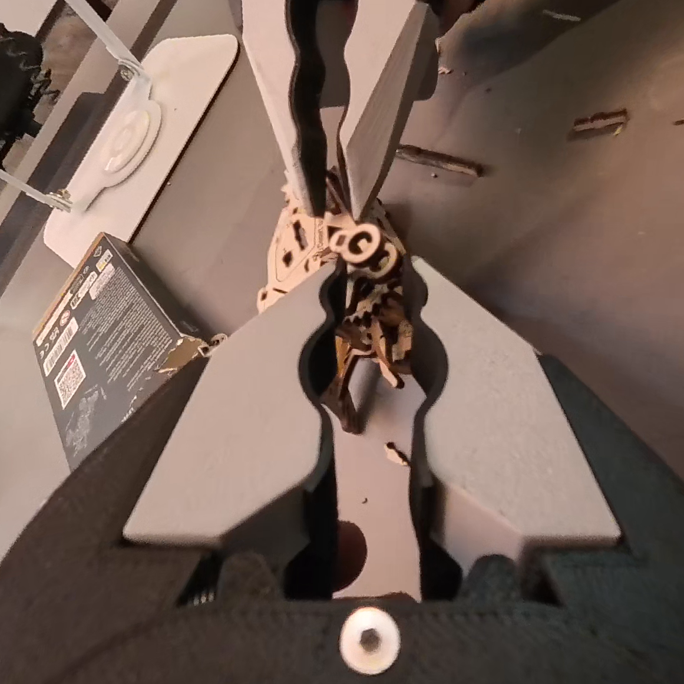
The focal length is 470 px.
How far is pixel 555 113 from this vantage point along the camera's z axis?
0.613 ft

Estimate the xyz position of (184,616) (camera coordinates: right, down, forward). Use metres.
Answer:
(-0.017, 0.029, 0.055)

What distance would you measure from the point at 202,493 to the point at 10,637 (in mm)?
24

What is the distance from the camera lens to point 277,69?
0.151 m

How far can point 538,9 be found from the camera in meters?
0.207

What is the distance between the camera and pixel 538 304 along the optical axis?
0.168 m

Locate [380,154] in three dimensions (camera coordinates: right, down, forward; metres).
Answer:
(0.013, -0.059, 0.145)

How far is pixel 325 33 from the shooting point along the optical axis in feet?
0.540

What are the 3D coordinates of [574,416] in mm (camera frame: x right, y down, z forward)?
(40, 12, 79)

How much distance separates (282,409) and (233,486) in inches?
0.65

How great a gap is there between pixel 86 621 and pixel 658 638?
0.065 meters

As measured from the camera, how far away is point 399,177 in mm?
227

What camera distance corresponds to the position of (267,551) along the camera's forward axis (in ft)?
0.235

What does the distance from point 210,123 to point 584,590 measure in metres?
0.378

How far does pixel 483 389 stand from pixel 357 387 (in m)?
0.122

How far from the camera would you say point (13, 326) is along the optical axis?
17.49 inches

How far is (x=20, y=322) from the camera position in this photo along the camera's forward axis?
438mm
